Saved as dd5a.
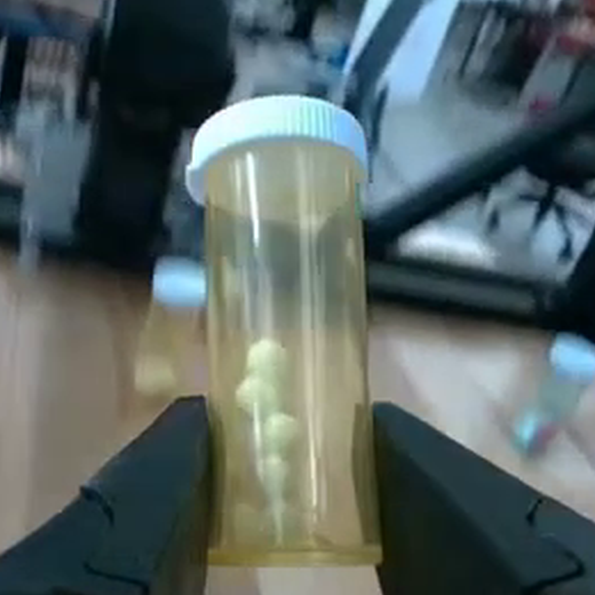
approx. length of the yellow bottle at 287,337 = 7.1cm.
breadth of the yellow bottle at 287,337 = 2.4cm.
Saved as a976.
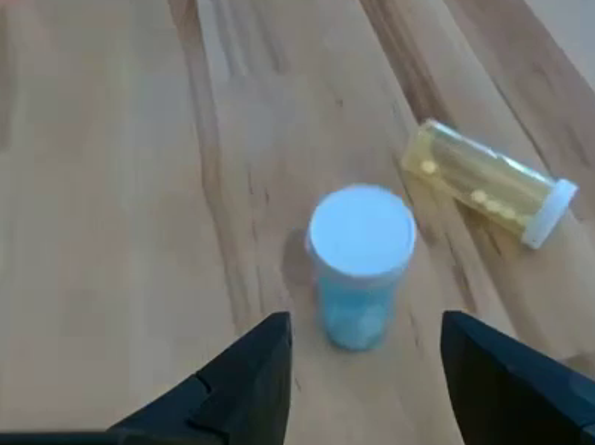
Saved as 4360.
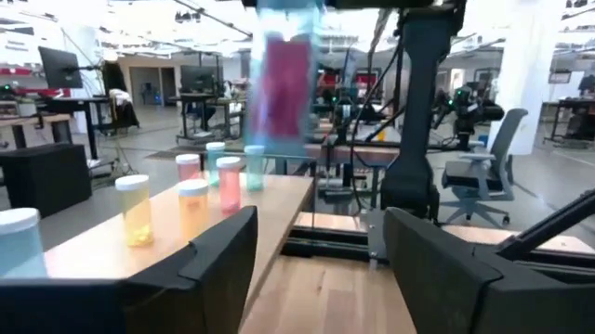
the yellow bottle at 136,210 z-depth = 26.7cm.
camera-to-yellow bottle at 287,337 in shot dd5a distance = 10.6cm.
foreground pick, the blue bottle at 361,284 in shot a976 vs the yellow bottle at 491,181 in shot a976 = The blue bottle.
